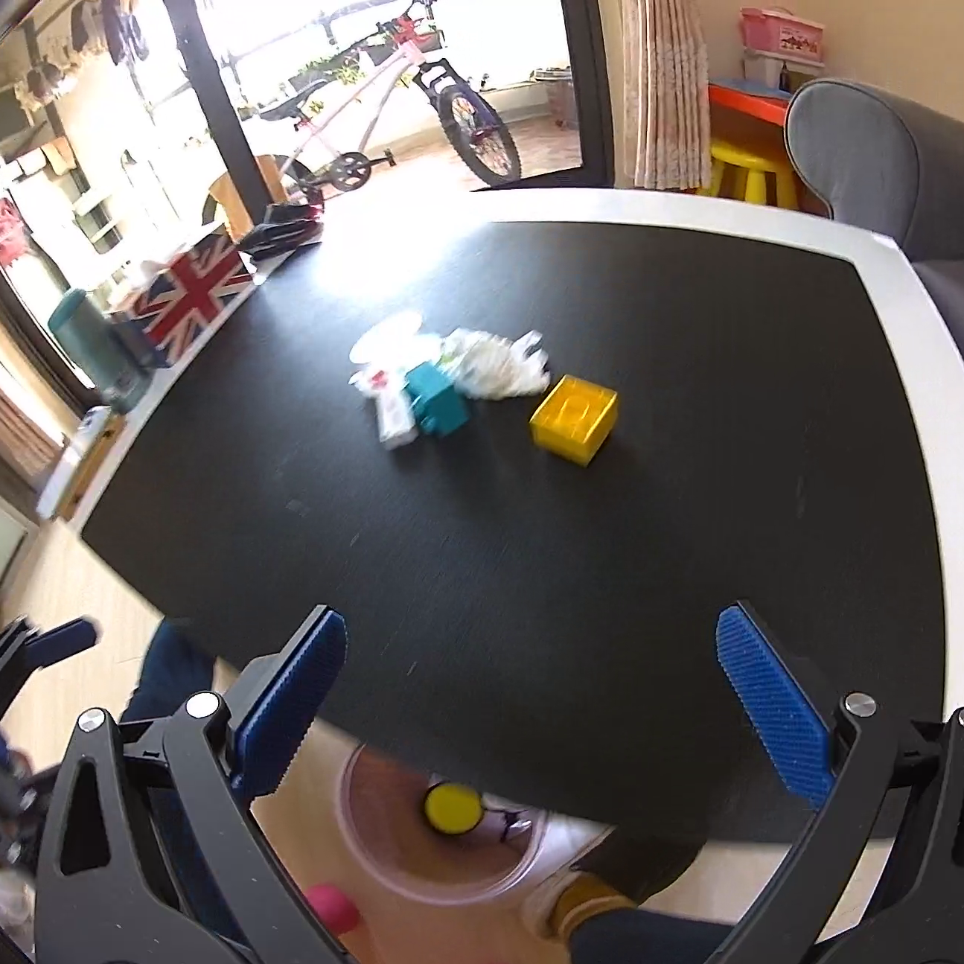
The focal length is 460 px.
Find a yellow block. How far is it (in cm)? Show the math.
Location: (572, 425)
Edge pixels: (556, 452), (591, 383)
Apparent size = √((591 − 556)² + (452 − 383)²) = 77 px
True size ≈ 4.0 cm
Distance from the camera = focal length × true size ÷ apparent size = 460 × 4.0 ÷ 77 = 23.9 cm
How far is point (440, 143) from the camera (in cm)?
143.3
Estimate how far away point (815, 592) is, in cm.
17.4
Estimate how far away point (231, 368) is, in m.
0.354
